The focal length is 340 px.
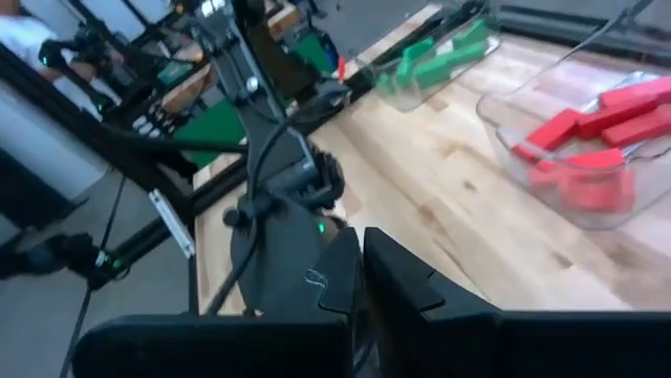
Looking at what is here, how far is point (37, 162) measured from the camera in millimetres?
3618

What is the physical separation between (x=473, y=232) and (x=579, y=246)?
0.105m

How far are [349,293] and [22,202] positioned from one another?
478.1cm

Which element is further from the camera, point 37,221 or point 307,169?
point 37,221

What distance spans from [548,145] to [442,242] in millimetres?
176

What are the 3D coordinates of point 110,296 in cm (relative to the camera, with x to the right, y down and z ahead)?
(-159.8, 79.0, 241.8)

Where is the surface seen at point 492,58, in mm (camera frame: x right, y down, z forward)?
(285, -230, 609)

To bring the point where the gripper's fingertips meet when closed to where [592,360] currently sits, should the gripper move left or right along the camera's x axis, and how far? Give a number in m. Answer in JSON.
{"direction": "right", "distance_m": 0.017}

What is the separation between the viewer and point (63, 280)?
10.043ft

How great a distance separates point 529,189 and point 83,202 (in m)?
4.615

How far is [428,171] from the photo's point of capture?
507mm

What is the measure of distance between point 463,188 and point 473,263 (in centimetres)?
11.2

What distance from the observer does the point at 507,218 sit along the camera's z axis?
0.398 meters

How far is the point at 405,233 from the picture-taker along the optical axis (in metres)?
0.456

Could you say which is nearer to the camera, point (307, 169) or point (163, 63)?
point (307, 169)

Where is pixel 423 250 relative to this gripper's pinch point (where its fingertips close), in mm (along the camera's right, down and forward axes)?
(101, 61, 317)

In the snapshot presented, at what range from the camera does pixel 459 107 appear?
1.855ft

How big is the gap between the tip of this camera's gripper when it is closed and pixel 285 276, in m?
0.105

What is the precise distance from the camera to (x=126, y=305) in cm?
224.0

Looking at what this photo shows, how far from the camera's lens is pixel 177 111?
1611 mm

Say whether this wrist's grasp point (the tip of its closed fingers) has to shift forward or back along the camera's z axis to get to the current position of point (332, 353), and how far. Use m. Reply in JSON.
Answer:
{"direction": "back", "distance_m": 0.074}

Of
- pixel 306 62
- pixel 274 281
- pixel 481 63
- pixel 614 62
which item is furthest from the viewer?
pixel 306 62

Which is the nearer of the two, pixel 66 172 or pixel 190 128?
pixel 190 128

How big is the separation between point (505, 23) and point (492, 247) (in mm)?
466

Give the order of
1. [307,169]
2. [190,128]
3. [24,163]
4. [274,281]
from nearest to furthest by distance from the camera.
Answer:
[274,281]
[307,169]
[190,128]
[24,163]

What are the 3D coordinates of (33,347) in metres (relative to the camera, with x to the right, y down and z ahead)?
(-2.264, 1.210, 2.546)

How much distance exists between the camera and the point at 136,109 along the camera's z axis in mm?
1699
